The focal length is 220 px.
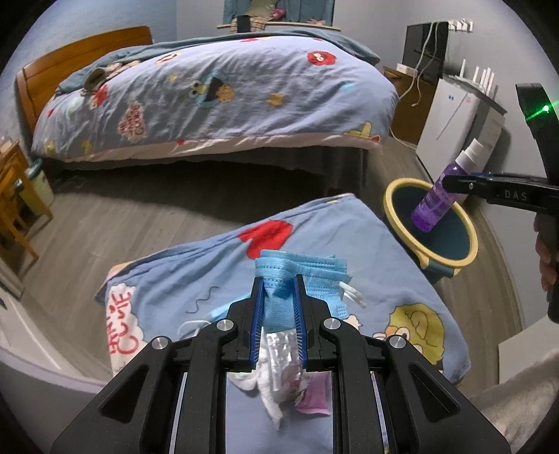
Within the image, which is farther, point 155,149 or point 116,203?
point 116,203

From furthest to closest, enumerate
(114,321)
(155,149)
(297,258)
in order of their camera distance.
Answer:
(155,149)
(114,321)
(297,258)

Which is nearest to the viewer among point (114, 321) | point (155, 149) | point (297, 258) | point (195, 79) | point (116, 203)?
point (297, 258)

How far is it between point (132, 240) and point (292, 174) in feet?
2.181

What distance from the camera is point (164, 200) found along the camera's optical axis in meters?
0.747

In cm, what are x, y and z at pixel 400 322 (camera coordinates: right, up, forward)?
(18.4, -13.8, 26.8)

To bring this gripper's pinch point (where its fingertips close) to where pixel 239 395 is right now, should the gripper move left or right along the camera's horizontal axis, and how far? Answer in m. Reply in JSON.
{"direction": "left", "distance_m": 0.048}

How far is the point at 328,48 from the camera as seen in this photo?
1.442ft

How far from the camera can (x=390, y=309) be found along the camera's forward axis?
282mm

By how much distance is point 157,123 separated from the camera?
56.1 centimetres

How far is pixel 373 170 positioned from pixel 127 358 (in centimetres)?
111.6

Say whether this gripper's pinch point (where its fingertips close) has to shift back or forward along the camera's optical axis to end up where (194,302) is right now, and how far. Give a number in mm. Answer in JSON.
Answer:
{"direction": "forward", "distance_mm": 150}

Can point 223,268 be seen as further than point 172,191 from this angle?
No

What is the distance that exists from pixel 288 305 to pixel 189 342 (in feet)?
0.199

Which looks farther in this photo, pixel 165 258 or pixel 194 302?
pixel 165 258

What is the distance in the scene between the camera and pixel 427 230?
214mm

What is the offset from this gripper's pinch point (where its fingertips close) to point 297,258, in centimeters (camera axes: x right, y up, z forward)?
(1.2, 1.7, 0.5)

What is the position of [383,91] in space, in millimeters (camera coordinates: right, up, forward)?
(242, 326, 382)

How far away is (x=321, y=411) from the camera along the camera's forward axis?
0.553ft

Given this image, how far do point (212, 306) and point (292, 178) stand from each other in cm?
66.6

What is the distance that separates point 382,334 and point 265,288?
0.243 meters

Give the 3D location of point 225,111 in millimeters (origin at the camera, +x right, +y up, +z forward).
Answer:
(-150, 331, 520)

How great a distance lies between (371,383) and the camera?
4.4 centimetres

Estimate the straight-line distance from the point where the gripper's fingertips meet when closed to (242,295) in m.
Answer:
0.155

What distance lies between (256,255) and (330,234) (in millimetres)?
133

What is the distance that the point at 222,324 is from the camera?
72 mm

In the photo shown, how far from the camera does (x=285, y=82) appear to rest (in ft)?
1.480
